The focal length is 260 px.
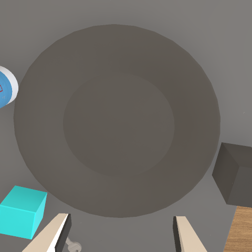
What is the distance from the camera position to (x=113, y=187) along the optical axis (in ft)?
1.053

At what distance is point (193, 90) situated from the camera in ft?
0.881

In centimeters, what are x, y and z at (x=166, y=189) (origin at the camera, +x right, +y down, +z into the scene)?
(4.9, 7.6, 31.1)

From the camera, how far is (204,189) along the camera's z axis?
0.326 meters

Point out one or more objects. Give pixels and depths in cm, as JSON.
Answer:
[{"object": "plate", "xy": [116, 121], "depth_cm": 29.6}, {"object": "block", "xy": [242, 176], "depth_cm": 25.2}, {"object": "key", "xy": [73, 245], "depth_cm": 36.3}]

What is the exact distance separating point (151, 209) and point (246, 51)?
21.0 centimetres

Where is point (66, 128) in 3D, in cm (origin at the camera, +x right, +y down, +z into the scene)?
(-6.7, 0.3, 30.2)

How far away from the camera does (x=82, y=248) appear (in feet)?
1.205

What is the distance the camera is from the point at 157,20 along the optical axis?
261mm

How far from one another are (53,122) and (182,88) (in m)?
0.147

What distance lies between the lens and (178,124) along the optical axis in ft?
0.958

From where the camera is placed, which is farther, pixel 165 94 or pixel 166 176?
pixel 166 176

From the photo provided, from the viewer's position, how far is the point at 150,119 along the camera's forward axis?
11.54 inches

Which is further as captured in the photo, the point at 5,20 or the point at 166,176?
the point at 166,176

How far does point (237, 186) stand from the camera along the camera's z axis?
256 mm

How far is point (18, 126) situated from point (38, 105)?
1.25 inches
